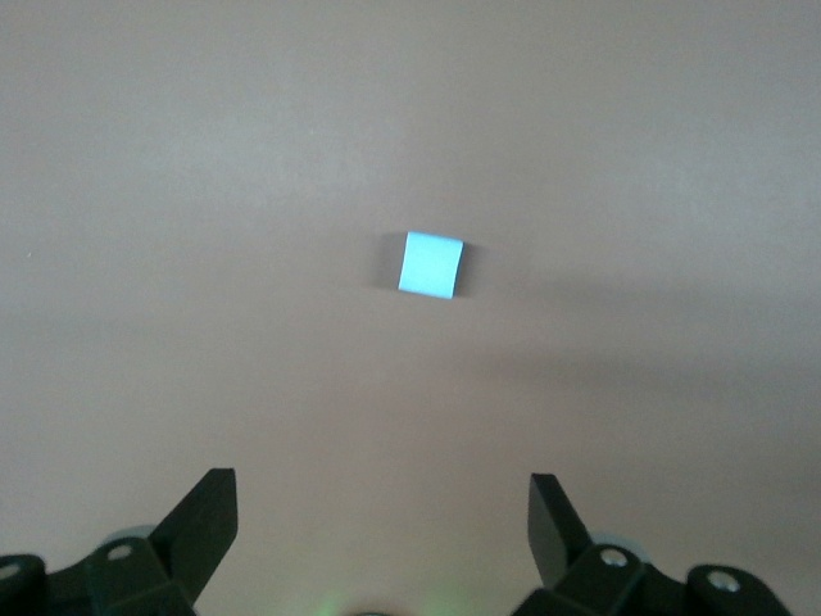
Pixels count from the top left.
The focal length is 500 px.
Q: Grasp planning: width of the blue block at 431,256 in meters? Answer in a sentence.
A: I'd put it at 0.058 metres.
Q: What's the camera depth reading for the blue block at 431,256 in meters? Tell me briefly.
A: Maybe 0.523 metres.
